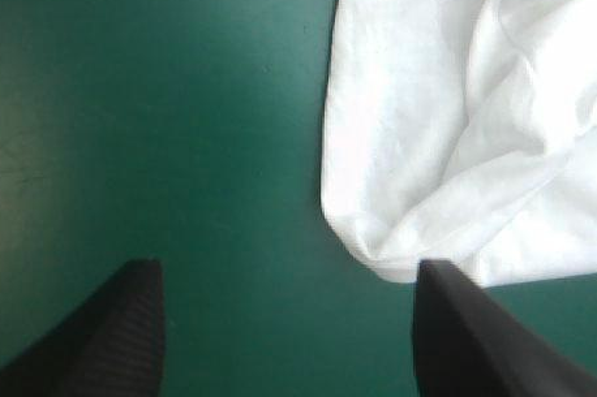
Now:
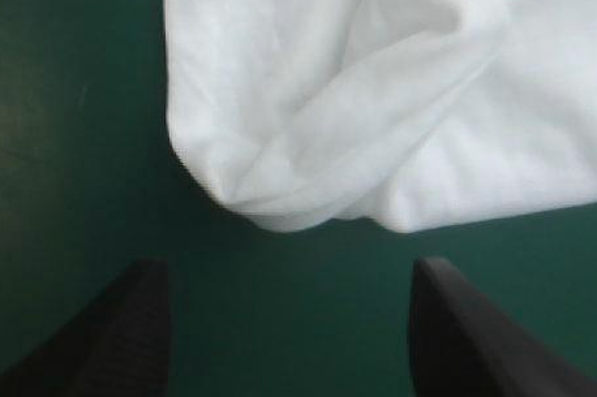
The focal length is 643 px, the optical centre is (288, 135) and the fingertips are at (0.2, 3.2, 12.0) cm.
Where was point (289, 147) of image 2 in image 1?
[418, 222]
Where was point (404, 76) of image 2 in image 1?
[502, 179]
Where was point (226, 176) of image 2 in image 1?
[370, 241]
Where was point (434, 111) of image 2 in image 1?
[519, 204]
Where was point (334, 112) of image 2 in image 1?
[452, 201]
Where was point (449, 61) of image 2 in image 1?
[533, 172]
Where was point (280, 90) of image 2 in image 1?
[401, 182]
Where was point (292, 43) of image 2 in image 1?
[411, 149]
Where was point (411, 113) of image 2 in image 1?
[504, 205]
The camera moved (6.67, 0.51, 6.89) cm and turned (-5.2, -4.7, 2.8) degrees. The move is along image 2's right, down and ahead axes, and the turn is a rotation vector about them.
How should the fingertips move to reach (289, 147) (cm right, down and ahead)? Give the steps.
Same point in image 1: (418, 222)
Lens distortion: small
Corrected for the turn = (418, 222) rotated by (5.2, 4.7, -2.8) degrees = (475, 156)
Parallax in x = 475 - 289 = 186 px
Pixels from centre = 475 - 288 = 187 px
Depth = (focal length * move right - pixels from centre * move ahead) / parallax = (643 * 6.67 - 187 * 6.89) / 186 = (4288.81 - 1288.43) / 186 = 3000.38 / 186 = 16.1 cm
Right of the camera = (x - centre x) * depth / focal length = (289 - 288) * 16.1 / 643 = 0.0 cm
Down from the camera = (y - centre y) * depth / focal length = (147 - 135) * 16.1 / 643 = 0.3 cm
Offset = (right, down, depth) - fingertips = (0.0, 0.3, 16.1) - (0.2, 3.2, 12.0) = (-0.2, -2.9, 4.1) cm
Would the fingertips close on that exact spot? no
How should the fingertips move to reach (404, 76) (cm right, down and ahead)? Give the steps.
Same point in image 1: (502, 179)
Lens distortion: small
Corrected for the turn = (502, 179) rotated by (5.2, 4.7, -2.8) degrees = (563, 109)
Parallax in x = 563 - 404 = 159 px
Pixels from centre = 563 - 288 = 275 px
Depth = (focal length * move right - pixels from centre * move ahead) / parallax = (643 * 6.67 - 275 * 6.89) / 159 = (4288.81 - 1894.75) / 159 = 2394.06 / 159 = 15.1 cm
Right of the camera = (x - centre x) * depth / focal length = (404 - 288) * 15.1 / 643 = 2.7 cm
Down from the camera = (y - centre y) * depth / focal length = (76 - 135) * 15.1 / 643 = -1.4 cm
Offset = (right, down, depth) - fingertips = (2.7, -1.4, 15.1) - (0.2, 3.2, 12.0) = (2.5, -4.6, 3.1) cm
Would the fingertips close on that exact spot? no
